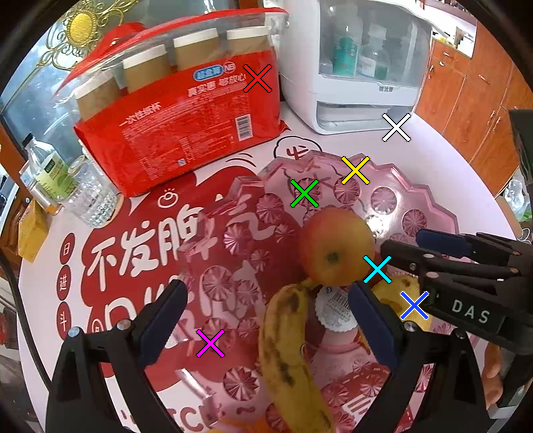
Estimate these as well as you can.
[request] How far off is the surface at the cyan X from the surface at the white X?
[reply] 34.0 cm
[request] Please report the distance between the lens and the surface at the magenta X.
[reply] 12.8 cm
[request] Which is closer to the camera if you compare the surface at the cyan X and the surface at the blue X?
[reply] the surface at the blue X
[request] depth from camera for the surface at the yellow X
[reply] 19.4 cm
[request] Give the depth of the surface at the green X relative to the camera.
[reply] 20.4 cm
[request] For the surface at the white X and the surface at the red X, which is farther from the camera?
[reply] the surface at the white X
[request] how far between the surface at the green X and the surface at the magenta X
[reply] 16.2 cm
